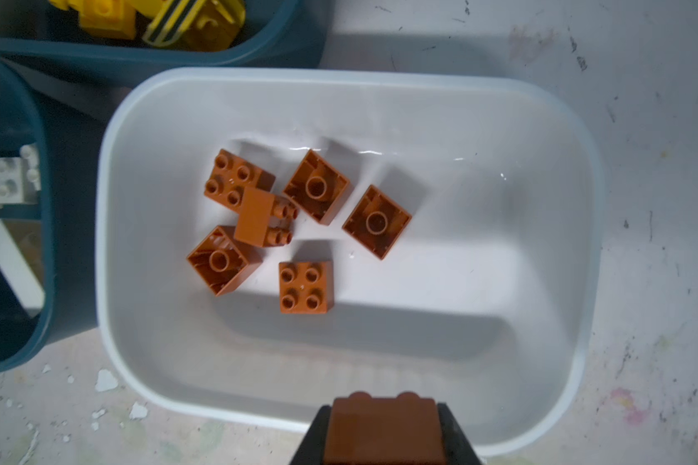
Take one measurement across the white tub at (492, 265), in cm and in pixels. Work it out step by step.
Physical size ≈ 24.8 cm
Opposite edges: (96, 241), (598, 275)
Apparent size = sqrt((598 - 96)^2 + (275 - 241)^2) = 503 px
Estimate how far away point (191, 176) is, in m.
0.190
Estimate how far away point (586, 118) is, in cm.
18.3
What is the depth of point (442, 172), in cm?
19.0
